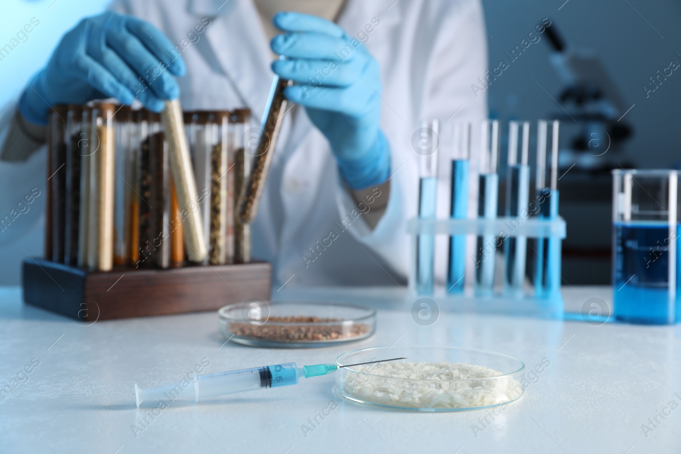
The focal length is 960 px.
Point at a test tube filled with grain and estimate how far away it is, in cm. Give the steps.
Pixel: (101, 188)
Opposite edges: (100, 269), (103, 102)
Size in pixels = √((103 − 100)² + (269 − 102)²) = 167 px
True size ≈ 12.1 cm
Distance from the camera = focal length × true size ÷ size in pixels = 960 × 12.1 ÷ 167 = 69.6 cm
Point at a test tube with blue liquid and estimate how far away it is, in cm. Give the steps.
Pixel: (547, 212)
Opposite edges: (547, 121), (547, 297)
Size in pixels = 297 − 121 = 176 px
True size ≈ 13.8 cm
Distance from the camera = focal length × true size ÷ size in pixels = 960 × 13.8 ÷ 176 = 75.3 cm
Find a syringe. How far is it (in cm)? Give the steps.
Pixel: (239, 381)
Opposite edges: (135, 397), (404, 358)
Size in pixels = √((404 − 135)² + (397 − 358)²) = 272 px
True size ≈ 14.9 cm
Distance from the camera = focal length × true size ÷ size in pixels = 960 × 14.9 ÷ 272 = 52.6 cm
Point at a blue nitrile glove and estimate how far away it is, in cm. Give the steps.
Pixel: (335, 92)
Opposite edges: (296, 13), (381, 182)
Size in pixels = √((381 − 296)² + (182 − 13)²) = 189 px
True size ≈ 15.5 cm
Distance from the camera = focal length × true size ÷ size in pixels = 960 × 15.5 ÷ 189 = 78.7 cm
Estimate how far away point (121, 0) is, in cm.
102.7
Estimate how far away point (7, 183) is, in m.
0.92
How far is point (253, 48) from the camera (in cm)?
100.4
